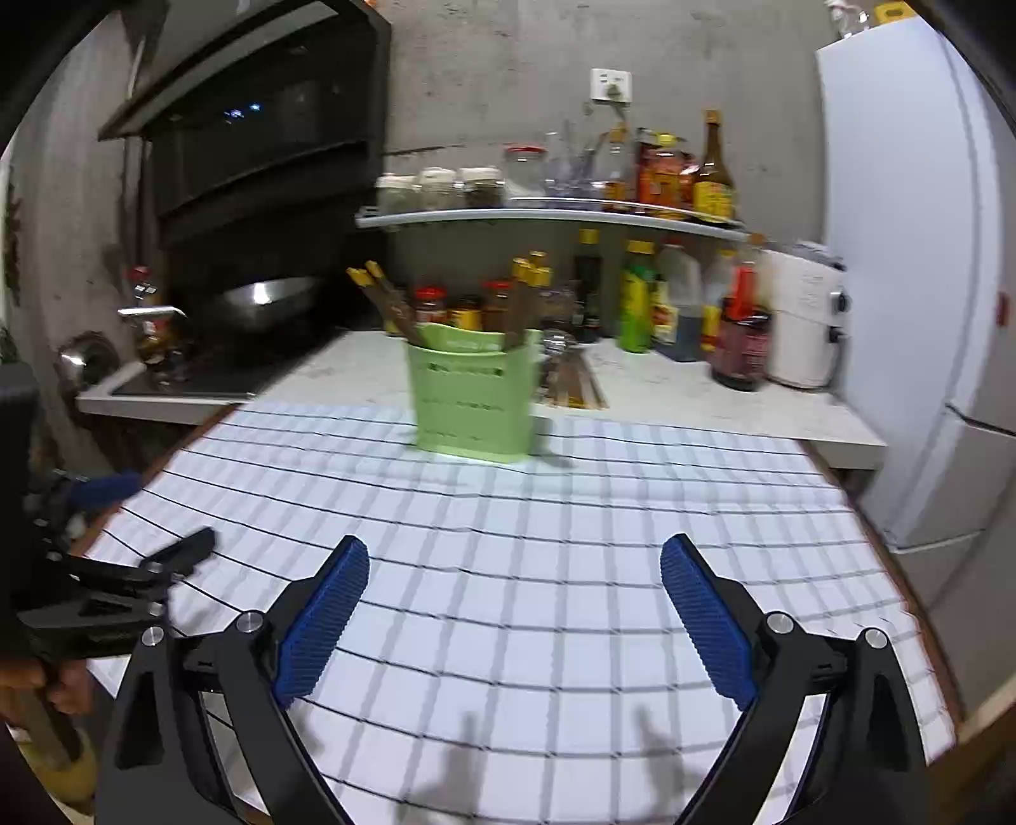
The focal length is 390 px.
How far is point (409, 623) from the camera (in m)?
0.26
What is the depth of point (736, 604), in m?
0.07
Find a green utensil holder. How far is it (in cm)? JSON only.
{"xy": [470, 391], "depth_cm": 40.5}
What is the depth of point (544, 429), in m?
0.51
